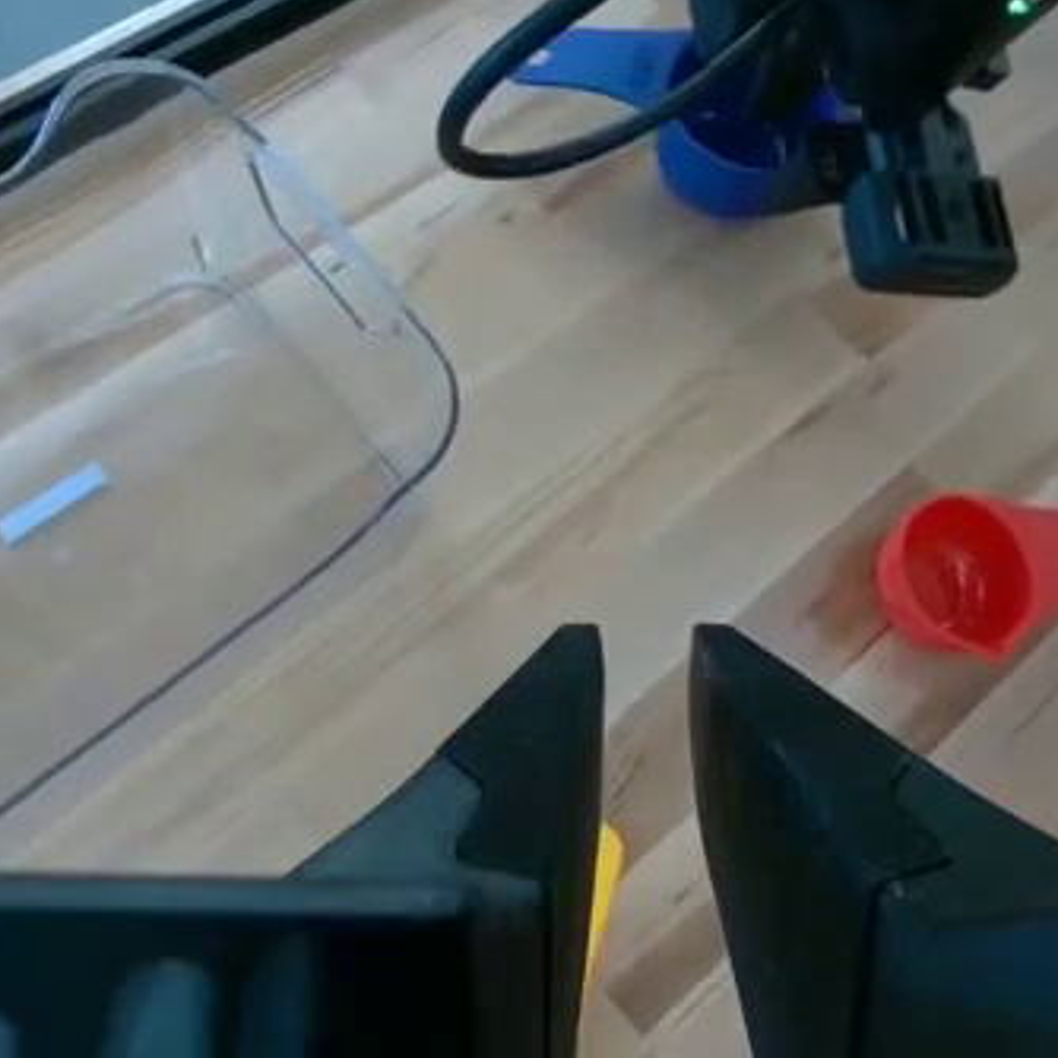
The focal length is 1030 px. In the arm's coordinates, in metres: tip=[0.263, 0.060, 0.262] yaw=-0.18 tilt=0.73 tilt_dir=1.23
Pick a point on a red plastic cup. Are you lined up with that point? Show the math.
Red plastic cup: at (989, 565)
Spot straight below the gripper: (486, 823)
Offset right in the picture ≈ 0.196 m
Offset up in the picture ≈ 0.099 m
Picture right, in the arm's axes = (cos(yaw), sin(yaw)) = (cos(-0.18), sin(-0.18)) = (0.984, -0.179)
Picture up, in the arm's axes = (-sin(yaw), cos(yaw)) = (0.179, 0.984)
Move = offset right × picture right + offset up × picture up = 0.196 × (0.984, -0.179) + 0.099 × (0.179, 0.984) = (0.211, 0.062) m
New position = tip + move = (0.263, 0.060) + (0.211, 0.062) = (0.474, 0.122) m
Distance to move = √(0.211² + 0.062²) = 0.220 m
Lined up (within 0.02 m)? 0.220 ≥ 0.02, so no
